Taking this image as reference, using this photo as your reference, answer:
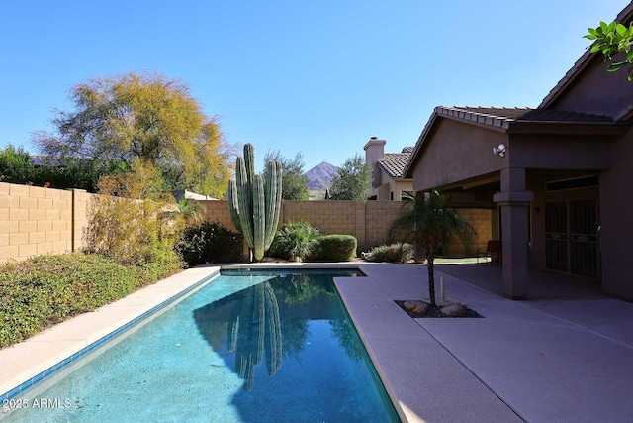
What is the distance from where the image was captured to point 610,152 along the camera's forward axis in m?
8.29

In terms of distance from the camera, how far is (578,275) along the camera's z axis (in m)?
11.1

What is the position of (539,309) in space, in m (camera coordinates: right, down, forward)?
(4.53, 1.99, 7.49)

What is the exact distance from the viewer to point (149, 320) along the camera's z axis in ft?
25.7

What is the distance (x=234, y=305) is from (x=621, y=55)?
10891mm

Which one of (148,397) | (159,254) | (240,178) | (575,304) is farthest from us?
(240,178)

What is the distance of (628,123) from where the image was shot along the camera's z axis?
26.0 ft

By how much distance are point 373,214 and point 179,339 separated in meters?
11.7

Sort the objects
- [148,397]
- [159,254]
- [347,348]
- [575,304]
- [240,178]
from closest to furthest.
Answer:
[148,397] < [347,348] < [575,304] < [159,254] < [240,178]

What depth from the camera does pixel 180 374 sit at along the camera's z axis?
5246 millimetres

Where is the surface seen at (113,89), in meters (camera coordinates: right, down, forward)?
(-11.98, -7.17, 21.75)

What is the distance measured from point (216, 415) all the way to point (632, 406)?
436 cm

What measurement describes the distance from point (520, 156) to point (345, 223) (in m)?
9.61

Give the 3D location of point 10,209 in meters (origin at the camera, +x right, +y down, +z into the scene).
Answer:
(-5.86, -0.04, 7.06)

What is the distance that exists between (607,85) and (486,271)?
20.9 ft

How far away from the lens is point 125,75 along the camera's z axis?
22141mm

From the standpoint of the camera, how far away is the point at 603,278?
869 cm

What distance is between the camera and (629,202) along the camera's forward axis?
780 centimetres

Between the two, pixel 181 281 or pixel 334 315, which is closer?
pixel 334 315

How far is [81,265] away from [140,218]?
3415 mm

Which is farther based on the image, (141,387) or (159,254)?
(159,254)

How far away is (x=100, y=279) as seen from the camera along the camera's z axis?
318 inches

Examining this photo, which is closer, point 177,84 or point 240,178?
point 240,178
